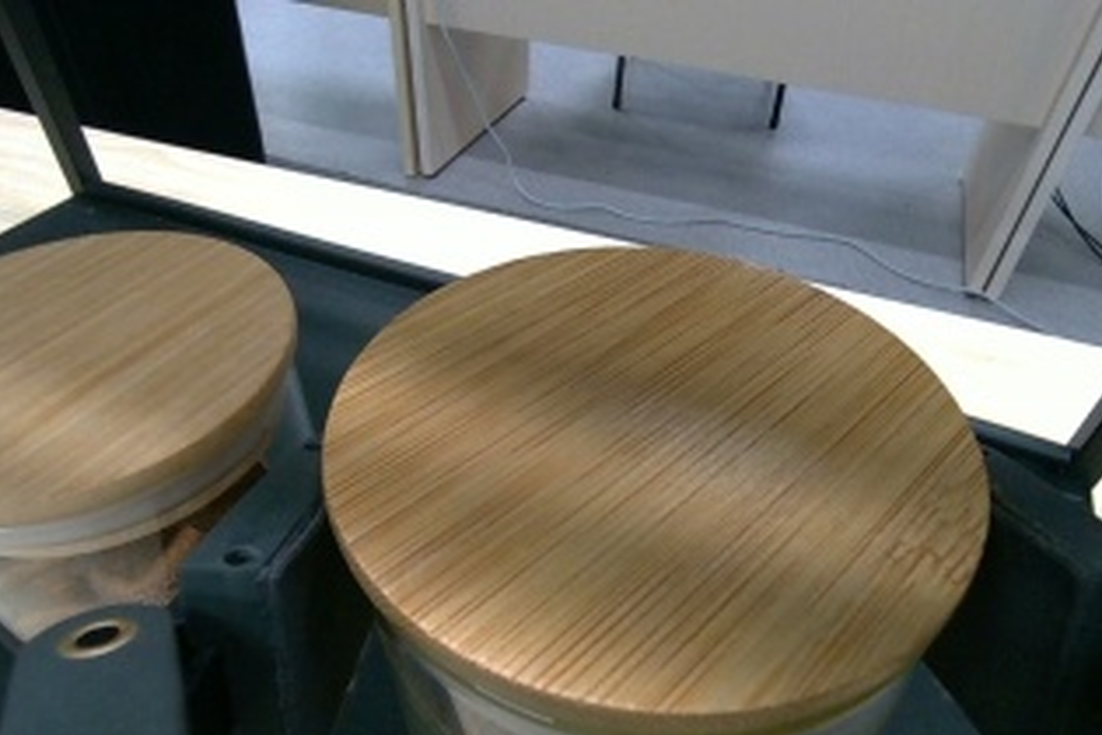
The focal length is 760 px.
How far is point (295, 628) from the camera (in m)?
0.066
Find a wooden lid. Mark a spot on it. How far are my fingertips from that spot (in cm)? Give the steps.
Where the fingertips would meet: pixel (622, 465), depth ≈ 11.2 cm
Wooden lid: pixel (659, 498), depth ≈ 6.2 cm
Ahead = object depth - fingertip depth = 6.2 - 11.2 = -5.0 cm
Right of the fingertips ≈ -0.1 cm
Down from the fingertips ≈ 0.0 cm
Total distance = sqrt(ahead^2 + right^2 + down^2) = sqrt((-5.0)^2 + (-0.1)^2 + 0.0^2) = 5.0 cm
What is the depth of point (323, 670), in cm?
7.3
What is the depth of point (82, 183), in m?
0.317
